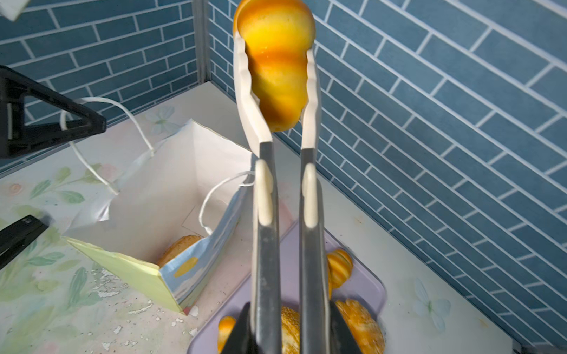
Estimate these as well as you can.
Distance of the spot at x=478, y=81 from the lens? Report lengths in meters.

0.391 m.

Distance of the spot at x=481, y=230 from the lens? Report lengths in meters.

0.513 m.

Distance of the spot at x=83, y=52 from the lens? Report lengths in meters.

0.554 m.

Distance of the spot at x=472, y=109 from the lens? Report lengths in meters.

0.415 m.

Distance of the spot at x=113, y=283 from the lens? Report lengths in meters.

0.463 m.

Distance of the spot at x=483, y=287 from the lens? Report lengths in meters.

0.587 m.

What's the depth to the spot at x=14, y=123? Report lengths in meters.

0.194 m.

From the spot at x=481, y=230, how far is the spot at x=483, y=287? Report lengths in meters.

0.182 m.

